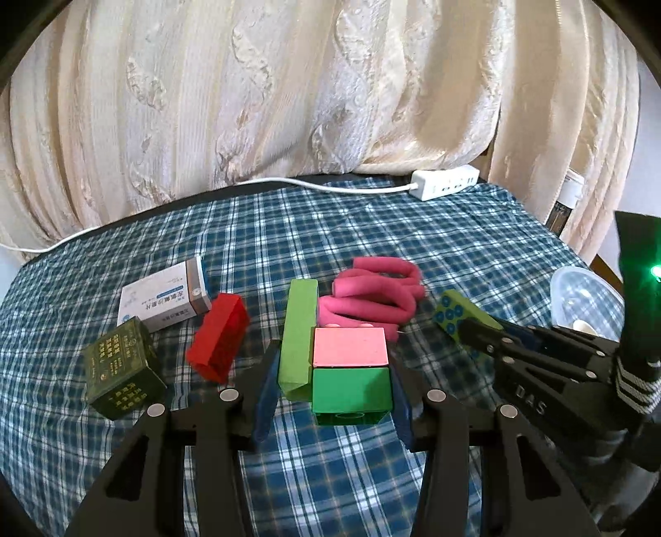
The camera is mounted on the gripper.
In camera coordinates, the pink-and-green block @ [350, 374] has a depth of 9.8 cm.
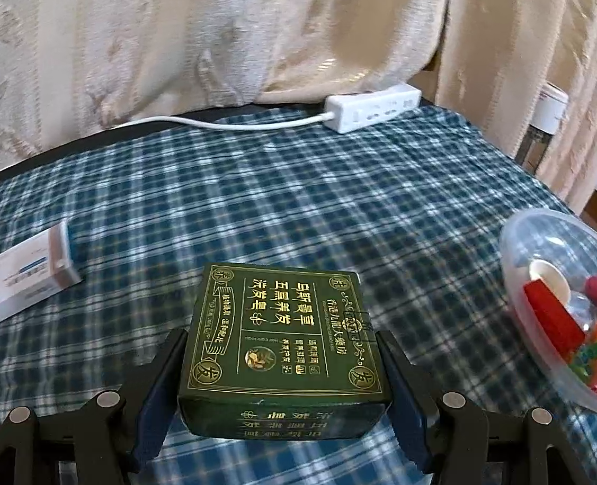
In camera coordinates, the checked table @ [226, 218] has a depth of 27.6 cm.
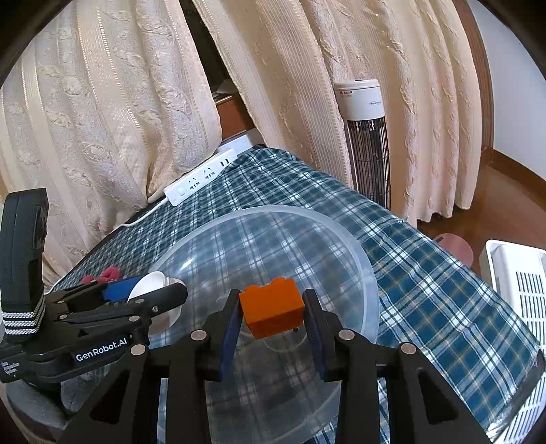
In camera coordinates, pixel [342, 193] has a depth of 24.1 cm.
